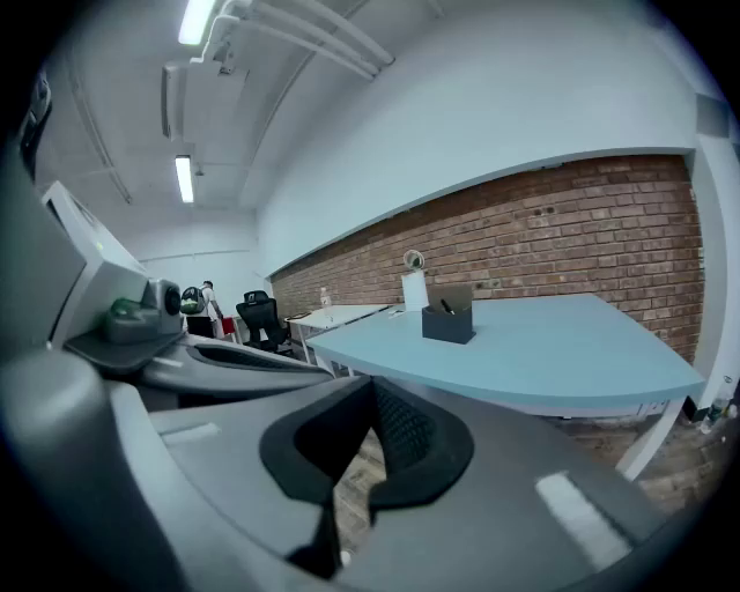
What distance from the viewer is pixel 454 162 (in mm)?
745

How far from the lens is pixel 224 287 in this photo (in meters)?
2.98

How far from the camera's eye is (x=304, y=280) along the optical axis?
231.9cm

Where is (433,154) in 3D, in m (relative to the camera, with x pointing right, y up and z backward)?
(0.344, 0.790, -0.808)

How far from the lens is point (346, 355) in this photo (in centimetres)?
54.5

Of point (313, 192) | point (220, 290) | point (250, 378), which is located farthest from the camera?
point (220, 290)

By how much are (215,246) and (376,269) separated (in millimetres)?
3683

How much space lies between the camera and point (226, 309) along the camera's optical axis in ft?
9.73

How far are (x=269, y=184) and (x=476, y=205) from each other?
3366mm

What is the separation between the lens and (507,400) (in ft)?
0.75

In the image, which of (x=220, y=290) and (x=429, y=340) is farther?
(x=220, y=290)

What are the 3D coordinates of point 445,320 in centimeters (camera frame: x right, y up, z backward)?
(21.8, -8.1, -49.2)

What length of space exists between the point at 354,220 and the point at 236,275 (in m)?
3.31

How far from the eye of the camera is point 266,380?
7.8 centimetres

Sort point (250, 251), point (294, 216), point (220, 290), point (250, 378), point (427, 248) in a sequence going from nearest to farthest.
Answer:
point (250, 378)
point (427, 248)
point (294, 216)
point (220, 290)
point (250, 251)

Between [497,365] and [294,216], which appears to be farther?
[294,216]

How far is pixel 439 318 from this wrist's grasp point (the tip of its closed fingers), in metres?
0.45

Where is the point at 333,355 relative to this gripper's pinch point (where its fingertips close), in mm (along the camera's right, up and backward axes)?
(-133, -172, -498)

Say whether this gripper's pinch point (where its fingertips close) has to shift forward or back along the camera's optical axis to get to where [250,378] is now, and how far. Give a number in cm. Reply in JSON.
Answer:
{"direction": "back", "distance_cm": 3.3}

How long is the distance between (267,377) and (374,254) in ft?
4.49

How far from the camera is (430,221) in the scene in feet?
3.39

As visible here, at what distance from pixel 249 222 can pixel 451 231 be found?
423.5 cm

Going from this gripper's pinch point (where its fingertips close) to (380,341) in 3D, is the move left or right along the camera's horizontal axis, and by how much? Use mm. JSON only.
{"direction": "right", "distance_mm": 38}

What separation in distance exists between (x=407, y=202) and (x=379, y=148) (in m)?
0.50

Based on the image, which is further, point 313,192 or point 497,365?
point 313,192

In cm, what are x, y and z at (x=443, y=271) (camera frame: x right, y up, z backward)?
(44.2, 13.9, -103.6)

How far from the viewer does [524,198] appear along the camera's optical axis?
25.72 inches
